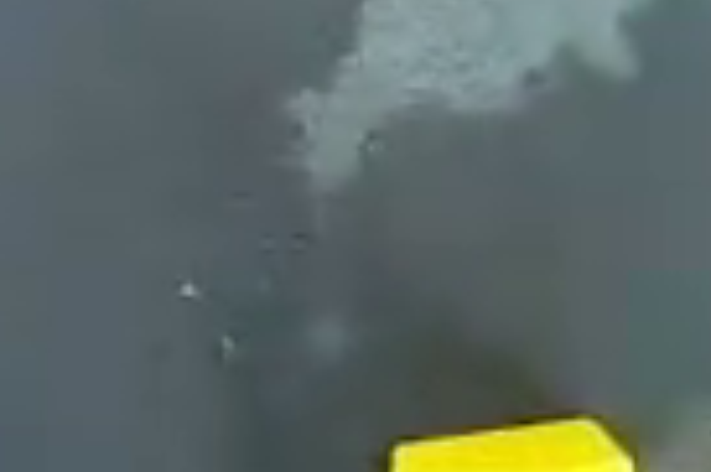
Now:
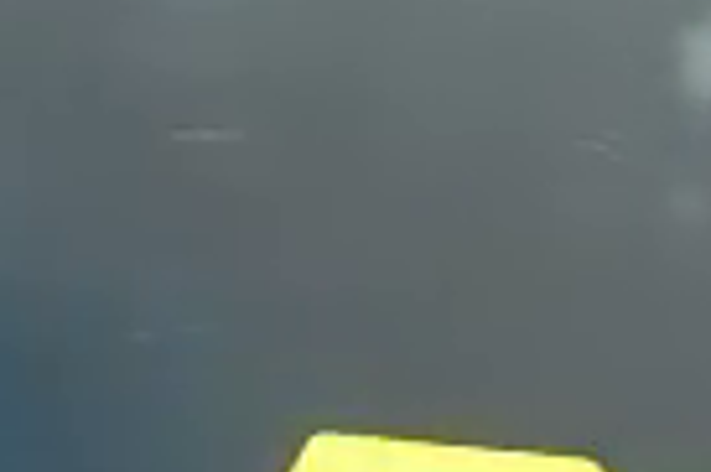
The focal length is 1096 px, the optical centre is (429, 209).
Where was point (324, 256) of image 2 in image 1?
out of view
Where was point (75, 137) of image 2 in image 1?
out of view
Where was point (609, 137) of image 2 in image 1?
[201, 267]
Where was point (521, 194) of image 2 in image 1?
[107, 365]
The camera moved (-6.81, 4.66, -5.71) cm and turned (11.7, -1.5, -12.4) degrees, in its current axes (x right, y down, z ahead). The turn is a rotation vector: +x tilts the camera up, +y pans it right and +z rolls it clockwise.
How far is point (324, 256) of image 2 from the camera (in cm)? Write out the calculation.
Same point in image 1: out of view, so can't triangulate
Estimated depth ≈ 20.4 cm
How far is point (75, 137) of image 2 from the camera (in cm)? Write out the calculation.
Same point in image 1: out of view, so can't triangulate
Estimated depth ≈ 20.7 cm
